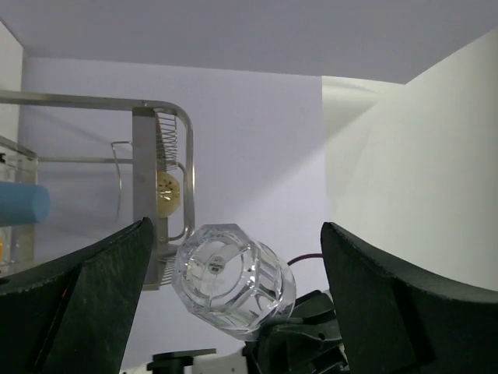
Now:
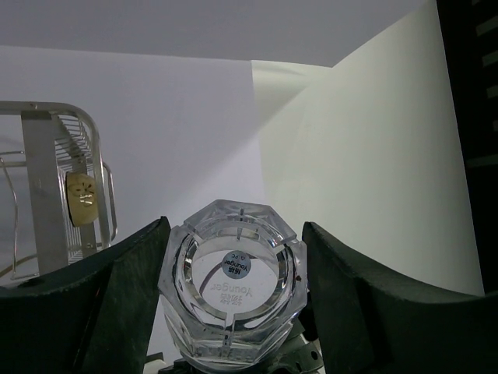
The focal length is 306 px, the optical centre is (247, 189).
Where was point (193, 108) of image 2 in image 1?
[263, 120]
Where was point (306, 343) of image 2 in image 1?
hidden
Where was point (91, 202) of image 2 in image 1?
[169, 198]
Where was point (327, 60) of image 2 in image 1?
[401, 77]
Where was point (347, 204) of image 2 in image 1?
[414, 227]
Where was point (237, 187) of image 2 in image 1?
[300, 199]
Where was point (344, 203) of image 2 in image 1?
[411, 226]
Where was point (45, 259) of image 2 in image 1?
hidden
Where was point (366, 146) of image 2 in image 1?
[439, 167]
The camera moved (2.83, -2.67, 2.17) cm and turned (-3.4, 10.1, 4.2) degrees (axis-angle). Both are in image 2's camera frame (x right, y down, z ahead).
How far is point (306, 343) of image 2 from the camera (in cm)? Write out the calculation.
Same point in image 1: hidden, so can't triangulate
Estimated depth ≈ 26.9 cm
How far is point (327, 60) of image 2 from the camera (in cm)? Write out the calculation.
Same point in image 1: (401, 77)
Lens distortion: small
Corrected for the turn = (401, 77) rotated by (3.4, -10.1, -4.2) degrees = (332, 56)
Parallax in x = 332 - 327 = 5 px, too small to triangulate
Estimated depth ≈ 110.0 cm
